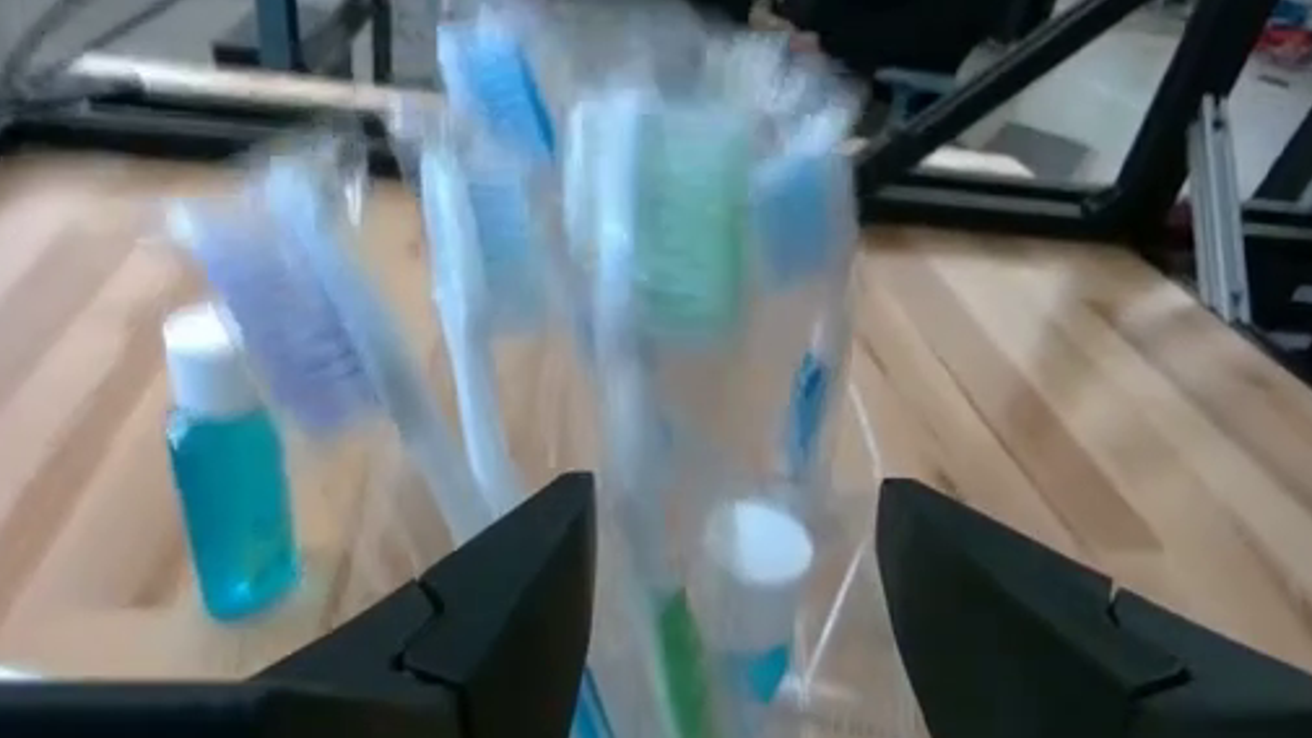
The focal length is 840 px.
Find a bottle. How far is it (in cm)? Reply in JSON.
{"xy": [224, 435], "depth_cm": 21.3}
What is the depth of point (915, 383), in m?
0.41
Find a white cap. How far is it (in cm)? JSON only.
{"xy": [211, 385], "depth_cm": 20.6}
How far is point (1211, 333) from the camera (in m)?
0.51
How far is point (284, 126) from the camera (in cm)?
52.7
